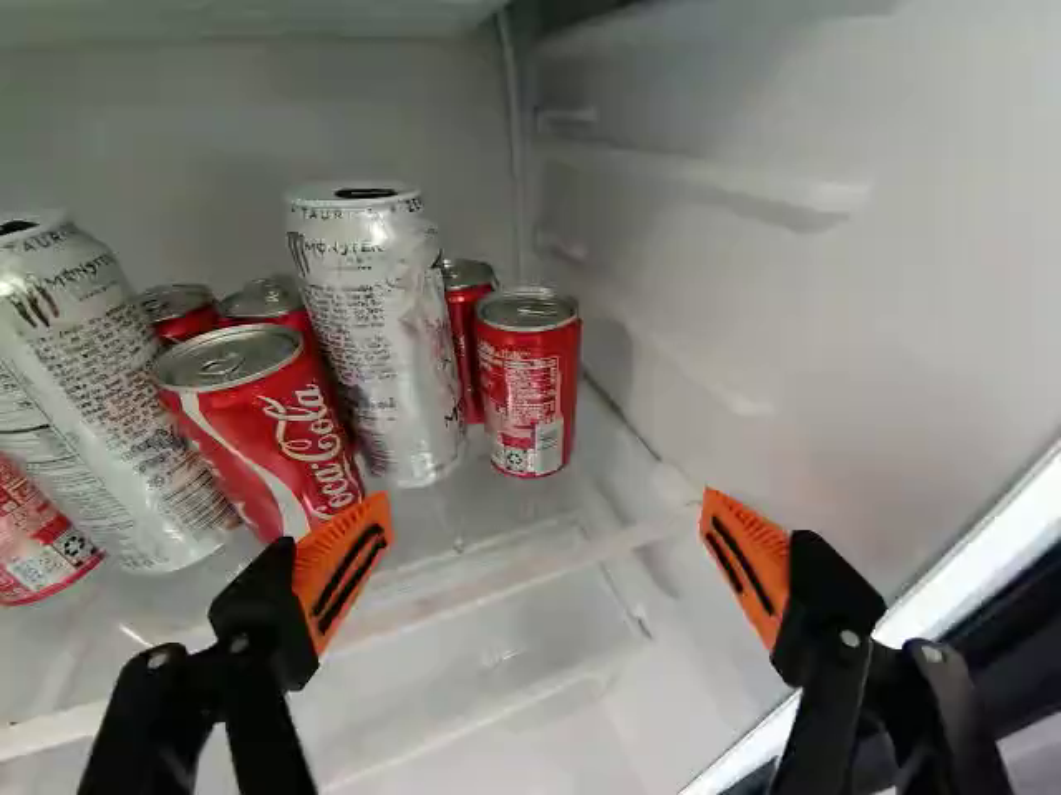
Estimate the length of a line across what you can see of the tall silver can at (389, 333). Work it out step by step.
Real size ≈ 6.0 cm
Edges: (322, 343), (450, 325)
Size in pixels = √((450 - 322)² + (343 - 325)²) = 129 px
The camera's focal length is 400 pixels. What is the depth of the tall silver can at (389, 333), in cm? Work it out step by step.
Distance = focal length · real size / size in pixels = 400 · 6.0 / 129 = 18.6 cm
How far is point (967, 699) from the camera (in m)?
0.087
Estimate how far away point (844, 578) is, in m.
0.117
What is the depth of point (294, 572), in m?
0.125
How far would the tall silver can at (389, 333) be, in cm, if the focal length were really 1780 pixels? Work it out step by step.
Distance = focal length · real size / size in pixels = 1780 · 6.0 / 129 = 82.8 cm
